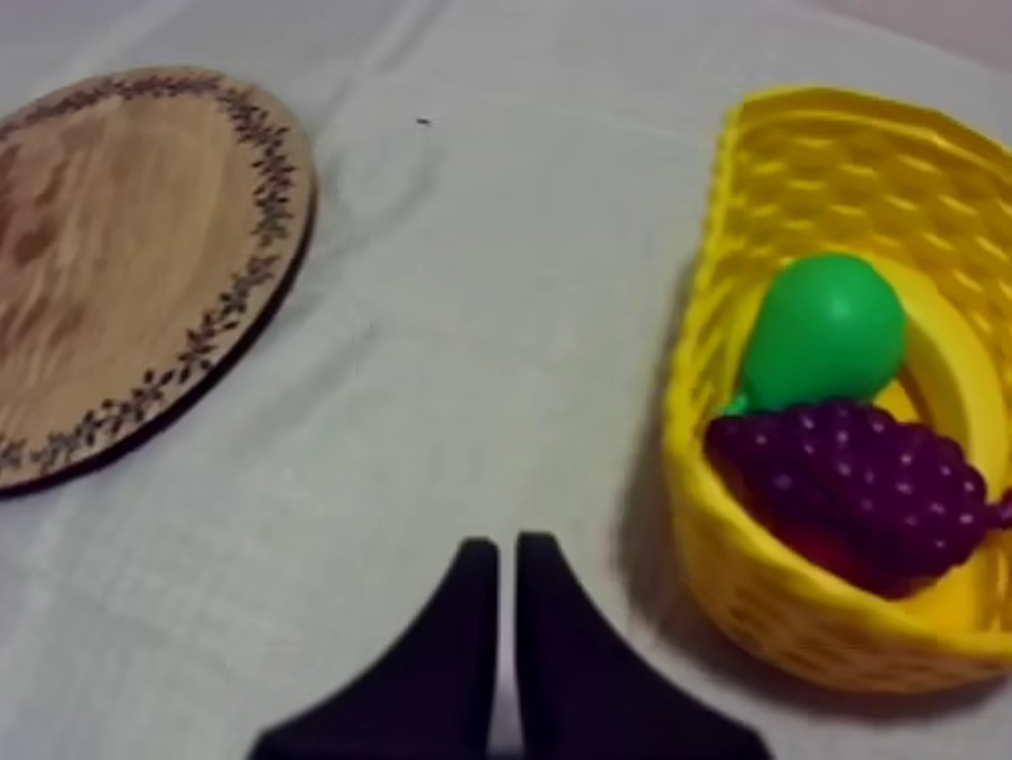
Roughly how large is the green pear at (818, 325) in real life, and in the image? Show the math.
Actual size ≈ 5.7 cm
Endpoints: (818, 255), (818, 401)
Apparent size = 401 − 255 = 146 px
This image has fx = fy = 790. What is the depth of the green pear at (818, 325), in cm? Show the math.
Distance from the camera = focal length × actual size / apparent size = 790 × 5.7 / 146 = 30.8 cm
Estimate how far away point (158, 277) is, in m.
0.347
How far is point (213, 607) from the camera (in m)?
0.266
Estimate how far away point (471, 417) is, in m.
0.317
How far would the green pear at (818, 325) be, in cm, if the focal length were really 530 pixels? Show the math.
Distance from the camera = focal length × actual size / apparent size = 530 × 5.7 / 146 = 20.7 cm
